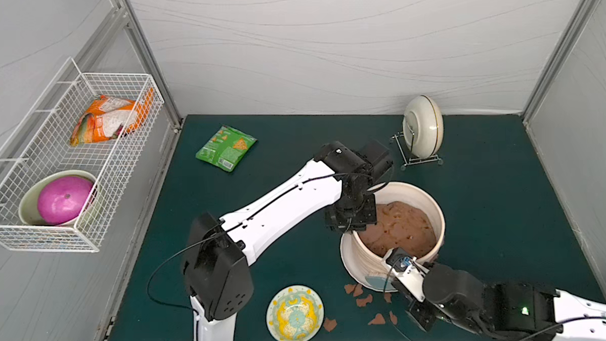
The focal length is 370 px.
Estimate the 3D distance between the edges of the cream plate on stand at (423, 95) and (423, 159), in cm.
17.7
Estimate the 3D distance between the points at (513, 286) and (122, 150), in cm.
68.2
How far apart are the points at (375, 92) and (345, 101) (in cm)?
10.4
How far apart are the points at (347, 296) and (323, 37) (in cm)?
68.6
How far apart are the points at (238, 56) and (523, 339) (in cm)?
95.9
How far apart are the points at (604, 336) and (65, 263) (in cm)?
92.3
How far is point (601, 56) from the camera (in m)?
0.929
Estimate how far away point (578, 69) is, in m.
1.031
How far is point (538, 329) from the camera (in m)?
0.484
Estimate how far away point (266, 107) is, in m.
1.236
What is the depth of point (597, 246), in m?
0.963
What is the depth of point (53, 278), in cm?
72.5
